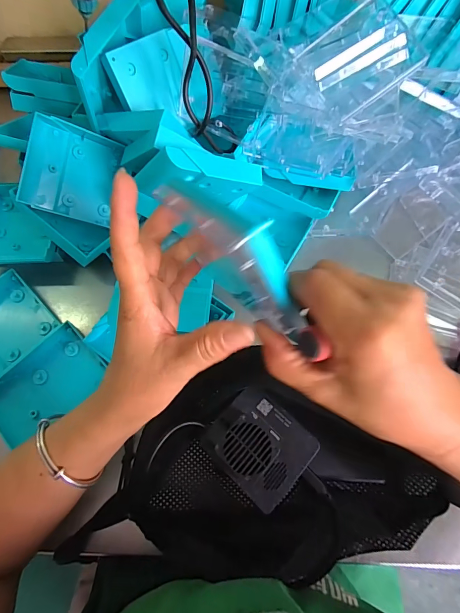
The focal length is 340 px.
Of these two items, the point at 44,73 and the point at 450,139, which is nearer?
the point at 450,139

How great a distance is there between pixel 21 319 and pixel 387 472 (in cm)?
42.5

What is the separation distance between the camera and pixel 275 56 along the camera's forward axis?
1.271 ft

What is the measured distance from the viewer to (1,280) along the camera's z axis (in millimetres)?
380

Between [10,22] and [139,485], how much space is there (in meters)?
0.704

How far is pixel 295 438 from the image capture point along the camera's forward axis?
30.2 cm

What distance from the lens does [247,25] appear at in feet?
1.321

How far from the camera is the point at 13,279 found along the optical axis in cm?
38.3

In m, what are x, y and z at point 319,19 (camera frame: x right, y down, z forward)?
(0.108, -0.355, 0.397)

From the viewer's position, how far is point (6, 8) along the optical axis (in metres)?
0.470

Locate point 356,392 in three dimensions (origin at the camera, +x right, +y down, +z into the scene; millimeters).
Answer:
(63, 43, 181)

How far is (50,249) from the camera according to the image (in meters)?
0.374

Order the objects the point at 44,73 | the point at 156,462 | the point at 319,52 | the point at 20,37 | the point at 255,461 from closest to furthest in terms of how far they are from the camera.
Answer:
1. the point at 255,461
2. the point at 156,462
3. the point at 319,52
4. the point at 44,73
5. the point at 20,37

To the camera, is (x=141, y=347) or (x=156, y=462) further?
(x=156, y=462)

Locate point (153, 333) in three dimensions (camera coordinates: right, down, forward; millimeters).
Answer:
(-47, 15, 201)

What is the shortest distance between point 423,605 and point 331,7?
1.263 m

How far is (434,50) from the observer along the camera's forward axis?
1.399ft

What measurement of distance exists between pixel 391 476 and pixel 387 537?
0.166ft

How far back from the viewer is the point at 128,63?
0.330 metres

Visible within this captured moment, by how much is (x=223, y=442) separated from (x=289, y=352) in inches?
5.07

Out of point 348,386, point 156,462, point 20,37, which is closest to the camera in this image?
point 348,386

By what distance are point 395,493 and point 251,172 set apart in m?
0.344

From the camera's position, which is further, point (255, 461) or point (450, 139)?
point (450, 139)
